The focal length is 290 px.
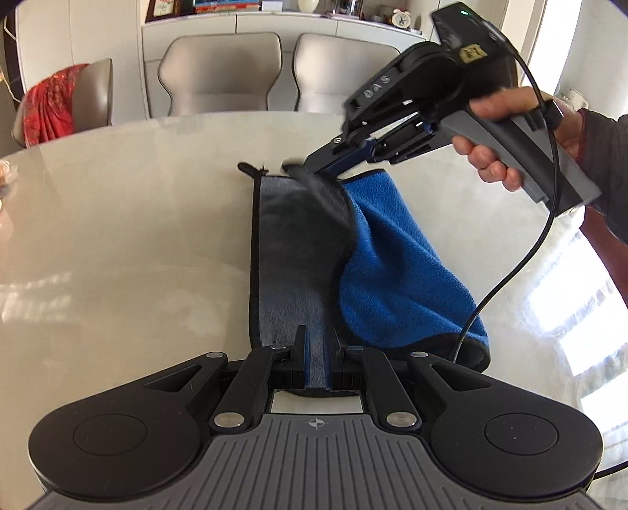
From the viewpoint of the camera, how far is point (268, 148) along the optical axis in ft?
1.595

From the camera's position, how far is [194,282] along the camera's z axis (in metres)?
0.295

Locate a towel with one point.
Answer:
[377, 271]

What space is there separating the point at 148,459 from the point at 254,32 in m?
1.215

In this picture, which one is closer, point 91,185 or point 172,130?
point 91,185

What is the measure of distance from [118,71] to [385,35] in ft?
3.948

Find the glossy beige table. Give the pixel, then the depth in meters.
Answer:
(130, 243), 0.314 meters

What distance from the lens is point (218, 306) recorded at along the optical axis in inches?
11.09

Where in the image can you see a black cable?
(509, 277)

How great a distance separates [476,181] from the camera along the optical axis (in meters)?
0.530

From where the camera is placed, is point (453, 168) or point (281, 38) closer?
point (453, 168)

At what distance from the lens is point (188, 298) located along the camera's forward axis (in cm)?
28.2

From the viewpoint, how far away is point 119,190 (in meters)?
0.375

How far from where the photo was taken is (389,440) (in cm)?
5.2

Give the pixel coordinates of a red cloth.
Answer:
(49, 106)

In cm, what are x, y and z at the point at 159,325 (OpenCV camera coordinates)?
(-15.8, 6.5, 25.6)

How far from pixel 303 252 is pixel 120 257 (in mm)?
225

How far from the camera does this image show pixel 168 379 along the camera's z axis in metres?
0.074

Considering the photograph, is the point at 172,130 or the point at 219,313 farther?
the point at 172,130

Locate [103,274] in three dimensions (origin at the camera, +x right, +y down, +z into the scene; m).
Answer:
(-0.255, 0.017, 0.279)

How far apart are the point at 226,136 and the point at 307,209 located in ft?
0.868
